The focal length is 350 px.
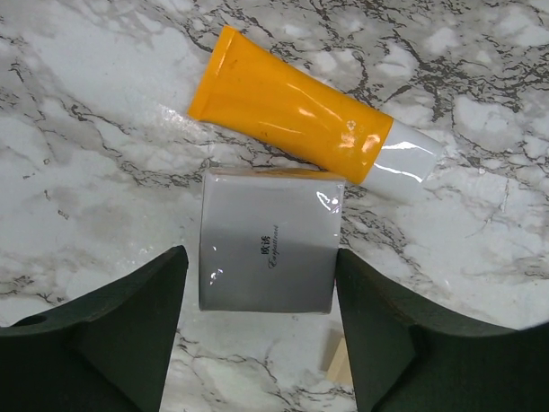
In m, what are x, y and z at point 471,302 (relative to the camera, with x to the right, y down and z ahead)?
(0.111, 0.055, 0.196)

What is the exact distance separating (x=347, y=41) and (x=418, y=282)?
0.435 ft

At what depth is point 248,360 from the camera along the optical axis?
0.654 ft

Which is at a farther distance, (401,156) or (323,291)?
(401,156)

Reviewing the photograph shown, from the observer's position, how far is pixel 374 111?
16.4cm

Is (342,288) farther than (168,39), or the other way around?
(168,39)

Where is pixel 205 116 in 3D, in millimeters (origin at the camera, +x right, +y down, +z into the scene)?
(-33, -43, 171)

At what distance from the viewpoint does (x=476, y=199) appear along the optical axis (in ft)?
0.614

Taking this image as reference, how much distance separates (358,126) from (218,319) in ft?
0.415

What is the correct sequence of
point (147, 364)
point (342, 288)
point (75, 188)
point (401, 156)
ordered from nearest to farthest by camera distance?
point (147, 364) < point (342, 288) < point (401, 156) < point (75, 188)

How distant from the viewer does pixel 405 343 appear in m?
0.068

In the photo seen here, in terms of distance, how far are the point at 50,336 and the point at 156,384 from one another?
6.2 cm

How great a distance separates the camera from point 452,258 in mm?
192

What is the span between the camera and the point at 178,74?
17.6 centimetres

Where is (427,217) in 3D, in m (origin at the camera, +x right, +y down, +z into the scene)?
(0.082, 0.006, 0.188)

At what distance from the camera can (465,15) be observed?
0.569 ft

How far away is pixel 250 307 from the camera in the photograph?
144 millimetres

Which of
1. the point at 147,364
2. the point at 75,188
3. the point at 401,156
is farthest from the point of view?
the point at 75,188

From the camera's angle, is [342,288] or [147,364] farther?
[342,288]

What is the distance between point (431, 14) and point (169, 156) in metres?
0.149

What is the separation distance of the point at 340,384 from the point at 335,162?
0.131m

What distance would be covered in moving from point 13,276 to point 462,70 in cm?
26.1

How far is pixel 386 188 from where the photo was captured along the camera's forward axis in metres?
0.168
